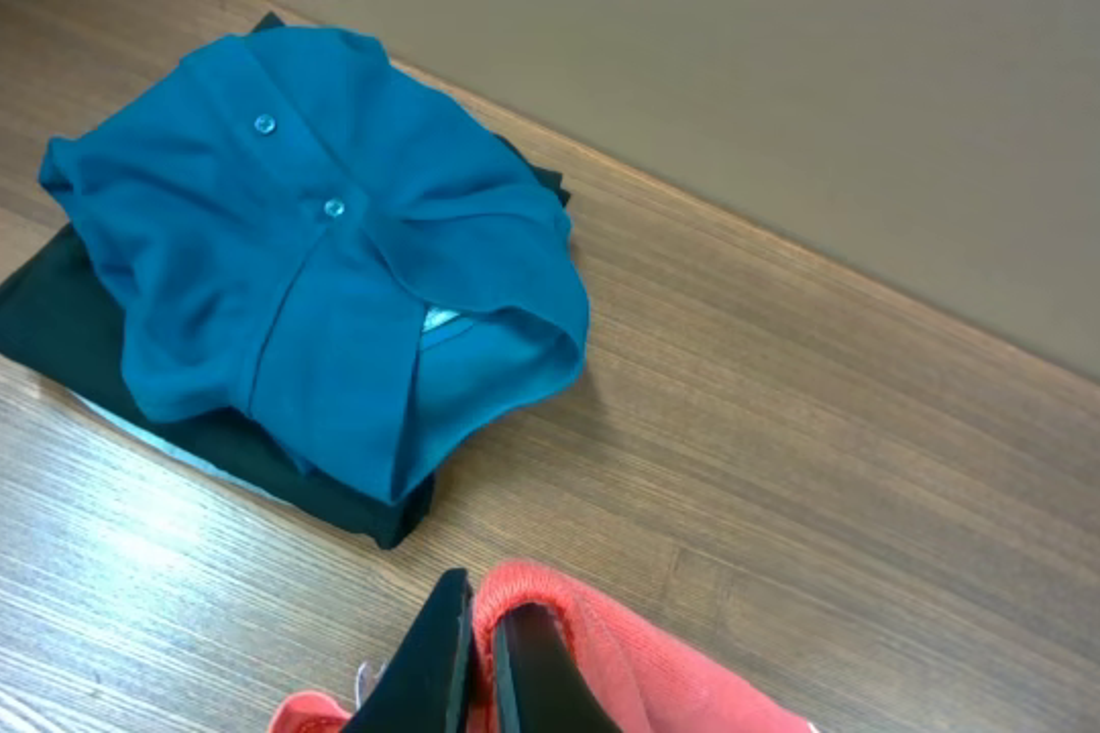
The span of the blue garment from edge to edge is 23.8 centimetres.
